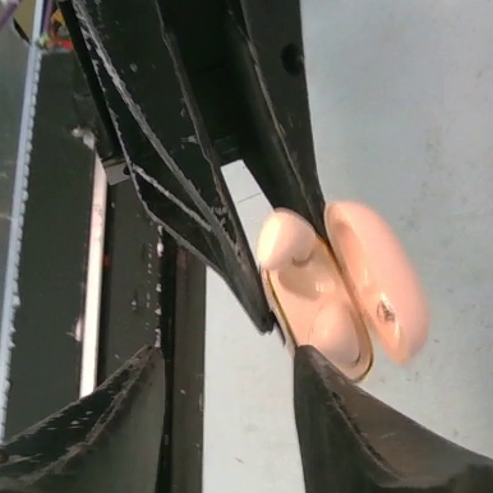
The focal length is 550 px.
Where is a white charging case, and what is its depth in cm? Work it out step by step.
Position in the image: (377, 284)
Endpoints: (278, 318), (410, 266)
Size in the image = sqrt((410 - 278)**2 + (318 - 266)**2) = 142 px
Real size ~ 4.1 cm
Depth = focal length * real size / size in the image = 550 * 4.1 / 142 = 15.9 cm
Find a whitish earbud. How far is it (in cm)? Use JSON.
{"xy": [331, 335], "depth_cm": 16.3}
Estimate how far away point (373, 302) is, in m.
0.159
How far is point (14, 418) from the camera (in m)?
0.409
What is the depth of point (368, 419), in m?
0.092
